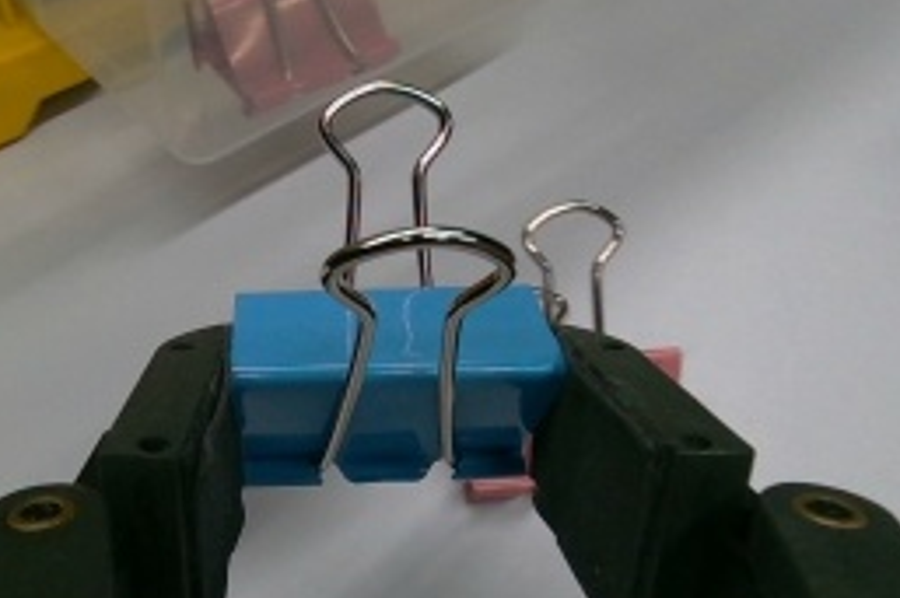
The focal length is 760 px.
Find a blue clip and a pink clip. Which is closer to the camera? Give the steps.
Blue clip: at (379, 389), depth ≈ 8.8 cm
Pink clip: at (285, 29), depth ≈ 15.9 cm
Depths: 8.8 < 15.9
Closer to the camera: blue clip
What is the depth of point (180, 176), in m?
0.202
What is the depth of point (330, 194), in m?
0.199
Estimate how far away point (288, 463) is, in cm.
9.6
